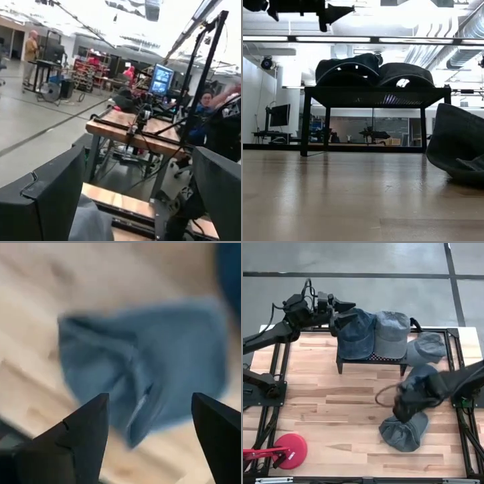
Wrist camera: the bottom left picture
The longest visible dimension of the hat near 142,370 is 216 millimeters.
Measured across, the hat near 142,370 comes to 153 millimeters.
